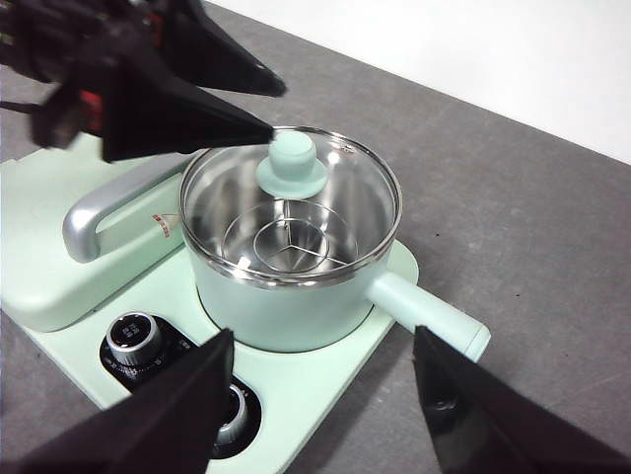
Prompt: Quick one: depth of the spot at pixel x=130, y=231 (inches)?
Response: 13.9

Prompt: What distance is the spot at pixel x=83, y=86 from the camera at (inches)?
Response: 8.0

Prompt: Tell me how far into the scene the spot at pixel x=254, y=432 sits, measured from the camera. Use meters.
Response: 0.288

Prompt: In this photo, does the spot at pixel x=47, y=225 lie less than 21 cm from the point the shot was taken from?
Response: No.

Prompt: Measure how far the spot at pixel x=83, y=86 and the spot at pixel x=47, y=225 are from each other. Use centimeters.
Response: 19.5

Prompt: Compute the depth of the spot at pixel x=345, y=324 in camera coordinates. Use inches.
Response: 12.8

